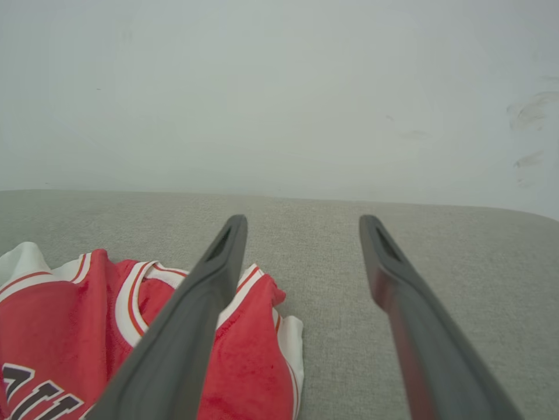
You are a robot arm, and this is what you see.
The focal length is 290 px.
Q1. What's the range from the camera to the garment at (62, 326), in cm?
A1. Maybe 22 cm.

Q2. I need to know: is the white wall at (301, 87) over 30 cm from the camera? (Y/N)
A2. Y.

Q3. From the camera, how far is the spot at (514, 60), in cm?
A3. The depth is 41 cm.

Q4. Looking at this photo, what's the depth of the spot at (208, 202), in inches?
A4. 18 in or so.

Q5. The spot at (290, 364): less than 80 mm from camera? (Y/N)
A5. N.

